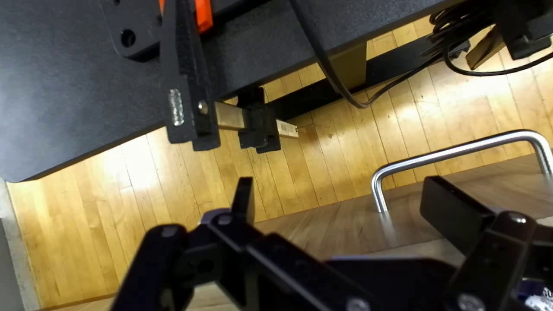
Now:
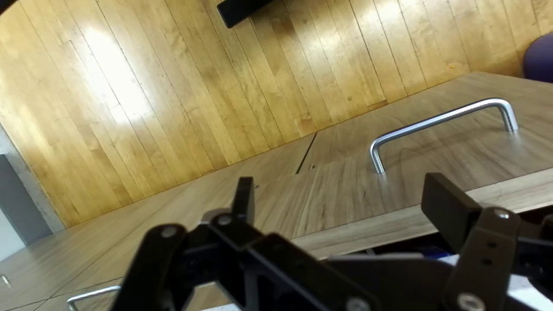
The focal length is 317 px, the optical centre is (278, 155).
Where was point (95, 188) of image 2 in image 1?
[84, 268]
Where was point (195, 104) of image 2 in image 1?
[208, 197]
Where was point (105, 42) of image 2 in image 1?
hidden
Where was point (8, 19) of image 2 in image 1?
hidden
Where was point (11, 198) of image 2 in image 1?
out of view
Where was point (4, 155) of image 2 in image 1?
[1, 219]
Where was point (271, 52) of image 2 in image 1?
[293, 158]
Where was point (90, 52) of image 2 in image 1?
hidden
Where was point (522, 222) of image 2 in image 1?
on the gripper
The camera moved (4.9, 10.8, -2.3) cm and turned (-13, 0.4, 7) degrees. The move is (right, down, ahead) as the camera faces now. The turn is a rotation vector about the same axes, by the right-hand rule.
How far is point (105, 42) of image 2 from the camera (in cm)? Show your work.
In image 1: hidden, so can't triangulate
Estimated depth: about 116.9 cm
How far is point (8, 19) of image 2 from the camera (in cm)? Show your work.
In image 1: hidden, so can't triangulate
Estimated depth: about 124.5 cm
